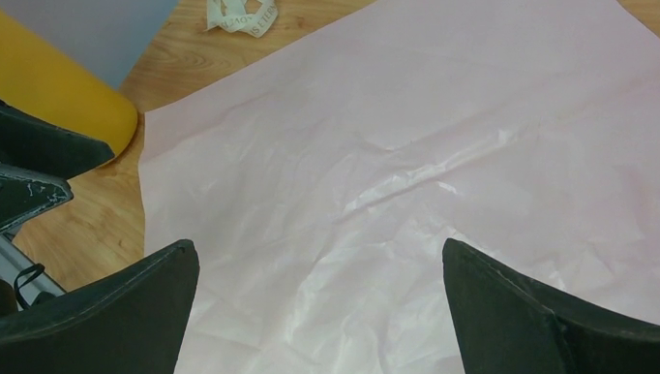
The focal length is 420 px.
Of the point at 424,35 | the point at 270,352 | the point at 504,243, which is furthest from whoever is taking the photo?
the point at 424,35

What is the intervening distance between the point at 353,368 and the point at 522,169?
229 mm

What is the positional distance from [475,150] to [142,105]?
1.634 feet

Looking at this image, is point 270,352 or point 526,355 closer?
point 526,355

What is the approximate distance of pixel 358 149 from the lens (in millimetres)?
448

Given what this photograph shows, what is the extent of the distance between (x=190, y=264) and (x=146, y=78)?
2.002ft

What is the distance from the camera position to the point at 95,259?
528 millimetres

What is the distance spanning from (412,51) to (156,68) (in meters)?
0.419

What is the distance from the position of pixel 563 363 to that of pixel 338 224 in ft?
1.129

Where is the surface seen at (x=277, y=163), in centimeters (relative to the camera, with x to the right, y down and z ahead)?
(-6.1, -2.7, 47.8)

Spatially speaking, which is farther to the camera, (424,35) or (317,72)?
(317,72)

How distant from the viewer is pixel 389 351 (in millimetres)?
345

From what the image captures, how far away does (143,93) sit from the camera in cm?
64.6

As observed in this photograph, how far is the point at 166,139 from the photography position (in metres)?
0.545

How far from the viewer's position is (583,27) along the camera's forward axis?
413 mm

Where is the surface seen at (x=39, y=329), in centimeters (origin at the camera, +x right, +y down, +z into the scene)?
(-5.0, 2.5, 6.9)

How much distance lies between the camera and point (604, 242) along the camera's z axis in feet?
1.057

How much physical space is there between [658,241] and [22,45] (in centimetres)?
65.5

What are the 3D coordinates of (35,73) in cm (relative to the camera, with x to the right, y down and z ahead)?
(-35.1, -13.6, 48.5)

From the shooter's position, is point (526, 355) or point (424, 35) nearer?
point (526, 355)

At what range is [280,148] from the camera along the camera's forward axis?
48.7 cm

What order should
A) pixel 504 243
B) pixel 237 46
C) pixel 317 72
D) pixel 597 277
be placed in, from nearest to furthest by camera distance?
pixel 597 277 → pixel 504 243 → pixel 317 72 → pixel 237 46

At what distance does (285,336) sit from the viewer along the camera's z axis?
0.385m
